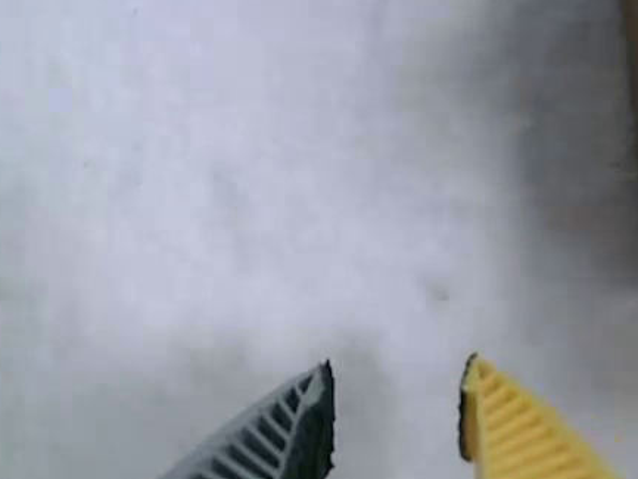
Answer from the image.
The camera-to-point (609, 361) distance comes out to 15.0cm.
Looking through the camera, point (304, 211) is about 16.0cm away.
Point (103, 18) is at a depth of 17.6cm.
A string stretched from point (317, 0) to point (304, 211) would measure 5.6cm.
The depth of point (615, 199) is 15.9cm.
